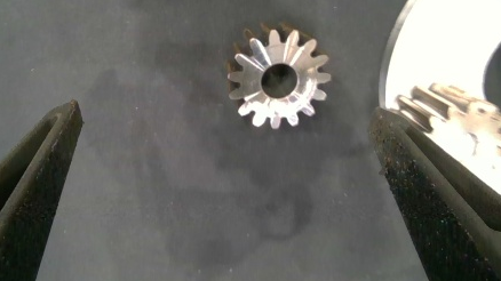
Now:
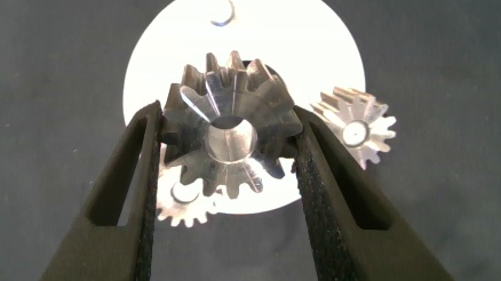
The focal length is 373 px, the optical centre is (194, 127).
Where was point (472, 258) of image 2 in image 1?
out of view
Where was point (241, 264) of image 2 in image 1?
[399, 241]
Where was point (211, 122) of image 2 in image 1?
moved
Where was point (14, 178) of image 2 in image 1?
[211, 64]
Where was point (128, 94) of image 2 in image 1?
[411, 7]
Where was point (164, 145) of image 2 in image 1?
on the gripper
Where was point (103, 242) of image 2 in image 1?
on the gripper
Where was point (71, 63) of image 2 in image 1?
out of view
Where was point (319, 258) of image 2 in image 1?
on the gripper
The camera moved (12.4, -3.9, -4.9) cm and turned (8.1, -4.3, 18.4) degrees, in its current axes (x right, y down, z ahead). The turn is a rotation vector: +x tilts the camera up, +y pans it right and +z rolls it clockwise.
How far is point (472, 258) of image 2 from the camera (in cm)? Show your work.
Same point in image 1: out of view, so can't triangulate
Estimated depth ≈ 25.3 cm
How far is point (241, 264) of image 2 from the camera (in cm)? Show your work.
Same point in image 1: (399, 241)
Lens distortion: small
Corrected for the turn = (399, 241) rotated by (-8.1, 4.3, -18.4) degrees = (484, 224)
Parallax in x = 484 − 241 = 243 px
Pixels from centre = 484 − 194 = 290 px
Depth = (focal length × move right − pixels from centre × move ahead) ÷ parallax = (373 × 12.4 − 290 × (-4.9)) ÷ 243 = (4625.2 − (-1421)) ÷ 243 = 6046.2 ÷ 243 = 24.9 cm
